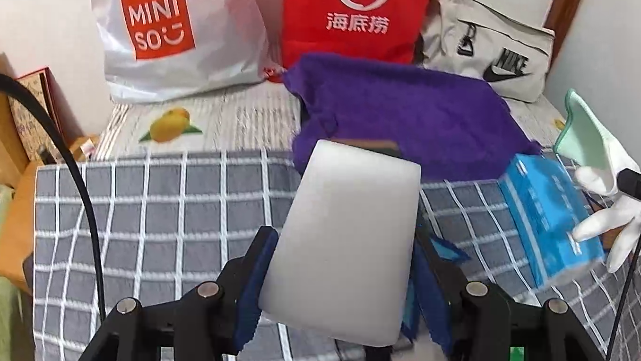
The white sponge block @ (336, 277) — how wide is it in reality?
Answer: Roughly 0.049 meters.
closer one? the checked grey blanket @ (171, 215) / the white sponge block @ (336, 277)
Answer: The white sponge block.
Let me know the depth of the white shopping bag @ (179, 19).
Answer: Roughly 0.265 meters.
